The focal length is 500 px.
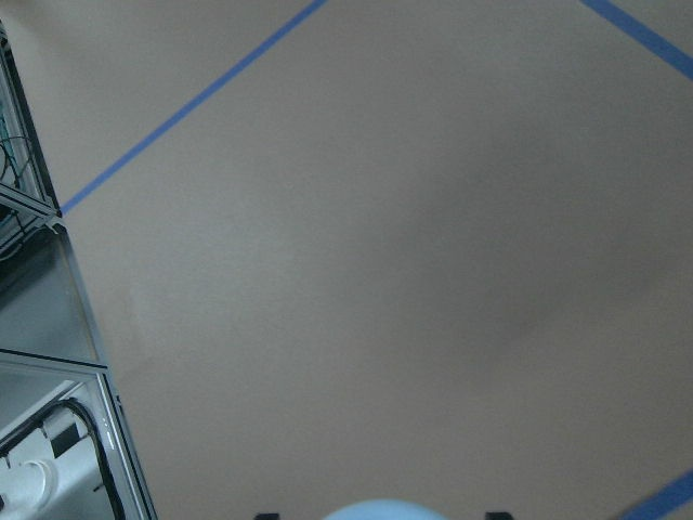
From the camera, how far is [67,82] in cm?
49.7

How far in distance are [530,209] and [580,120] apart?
0.062 metres

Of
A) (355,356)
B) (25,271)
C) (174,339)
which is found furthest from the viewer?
(25,271)

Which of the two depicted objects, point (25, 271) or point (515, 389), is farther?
point (25, 271)

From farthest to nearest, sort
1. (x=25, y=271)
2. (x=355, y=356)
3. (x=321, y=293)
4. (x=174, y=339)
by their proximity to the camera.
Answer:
1. (x=25, y=271)
2. (x=174, y=339)
3. (x=321, y=293)
4. (x=355, y=356)

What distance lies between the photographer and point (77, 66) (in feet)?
1.644

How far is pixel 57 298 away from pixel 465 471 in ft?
5.375

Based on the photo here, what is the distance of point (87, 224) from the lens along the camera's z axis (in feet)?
1.381

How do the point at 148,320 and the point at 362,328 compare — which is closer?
the point at 362,328

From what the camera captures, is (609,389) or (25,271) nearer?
(609,389)

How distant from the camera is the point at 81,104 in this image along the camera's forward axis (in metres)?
0.478

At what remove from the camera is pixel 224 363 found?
1.088ft

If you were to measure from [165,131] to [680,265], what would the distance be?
381mm

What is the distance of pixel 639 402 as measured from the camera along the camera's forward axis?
9.48 inches

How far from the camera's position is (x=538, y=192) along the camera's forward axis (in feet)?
0.954

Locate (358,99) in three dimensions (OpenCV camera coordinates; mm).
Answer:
(9, -117, 360)

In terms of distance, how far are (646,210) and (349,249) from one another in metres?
0.169

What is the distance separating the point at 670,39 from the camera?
29.1cm

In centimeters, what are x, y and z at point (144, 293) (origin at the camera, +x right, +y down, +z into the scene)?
(-15.1, 2.3, 37.5)

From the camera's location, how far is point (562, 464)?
0.802 ft

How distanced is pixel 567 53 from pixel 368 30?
14.5cm

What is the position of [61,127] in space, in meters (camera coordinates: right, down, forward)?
(-0.271, -0.128, 0.477)

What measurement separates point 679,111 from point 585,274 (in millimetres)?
107
